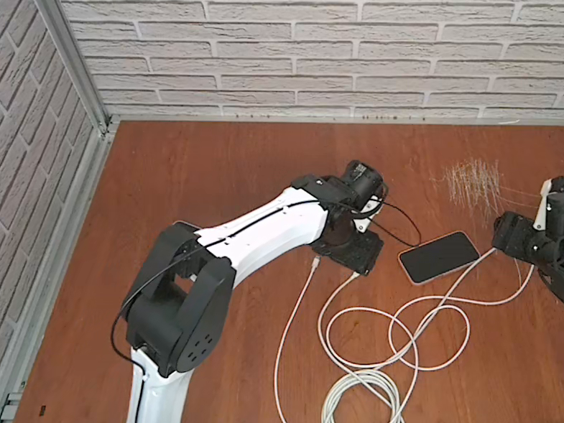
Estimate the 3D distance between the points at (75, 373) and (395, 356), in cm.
53.3
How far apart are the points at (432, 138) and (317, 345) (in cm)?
55.6
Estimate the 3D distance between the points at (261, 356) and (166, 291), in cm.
38.7
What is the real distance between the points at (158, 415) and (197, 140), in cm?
71.0
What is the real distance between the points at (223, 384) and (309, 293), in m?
0.213
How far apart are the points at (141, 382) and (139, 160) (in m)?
0.679
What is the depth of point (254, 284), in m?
0.966
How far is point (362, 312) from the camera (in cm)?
93.3
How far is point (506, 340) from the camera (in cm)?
90.4
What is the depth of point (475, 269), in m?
0.987
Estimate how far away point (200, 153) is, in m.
1.168
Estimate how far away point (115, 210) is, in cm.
107.3
